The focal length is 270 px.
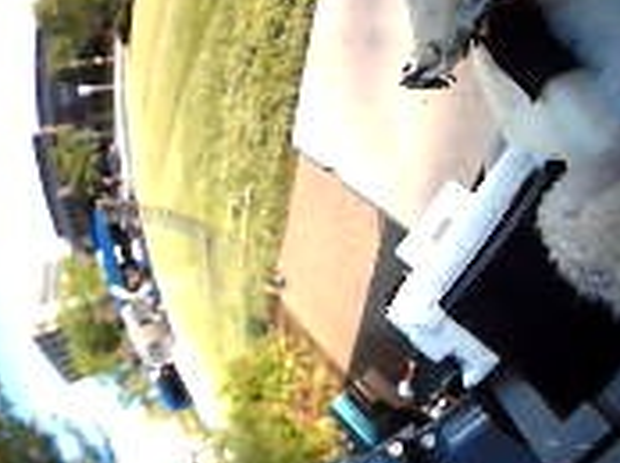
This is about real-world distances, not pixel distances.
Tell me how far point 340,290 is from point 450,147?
4.334ft

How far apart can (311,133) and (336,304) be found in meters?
1.280

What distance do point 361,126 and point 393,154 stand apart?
8.3cm

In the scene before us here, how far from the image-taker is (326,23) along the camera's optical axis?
1.414ft

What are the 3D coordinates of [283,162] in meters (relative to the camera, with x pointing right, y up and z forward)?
(-0.168, 0.420, 1.625)

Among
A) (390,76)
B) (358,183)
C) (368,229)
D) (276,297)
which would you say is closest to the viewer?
(390,76)

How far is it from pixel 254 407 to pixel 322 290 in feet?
3.410

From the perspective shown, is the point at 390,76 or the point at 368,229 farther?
the point at 368,229

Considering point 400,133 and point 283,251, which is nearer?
point 400,133

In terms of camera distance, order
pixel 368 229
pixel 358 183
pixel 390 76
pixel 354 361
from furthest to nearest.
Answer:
pixel 354 361 > pixel 368 229 > pixel 358 183 > pixel 390 76

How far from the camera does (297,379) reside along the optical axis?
1962 millimetres

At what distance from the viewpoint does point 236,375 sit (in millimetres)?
1959

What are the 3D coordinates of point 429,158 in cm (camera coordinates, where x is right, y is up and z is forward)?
(17.7, 10.8, 37.2)

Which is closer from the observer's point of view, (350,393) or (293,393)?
(350,393)

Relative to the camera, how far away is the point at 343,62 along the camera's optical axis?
0.431 m

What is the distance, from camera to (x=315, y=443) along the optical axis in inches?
63.96

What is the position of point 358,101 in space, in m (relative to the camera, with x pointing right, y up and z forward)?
(0.082, 0.228, 0.439)

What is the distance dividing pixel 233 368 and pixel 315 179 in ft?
5.240

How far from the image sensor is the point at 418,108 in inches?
13.98

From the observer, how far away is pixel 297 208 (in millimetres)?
1667

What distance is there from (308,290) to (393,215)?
1465mm

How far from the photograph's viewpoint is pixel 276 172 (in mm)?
1711

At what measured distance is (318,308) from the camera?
1.822 m
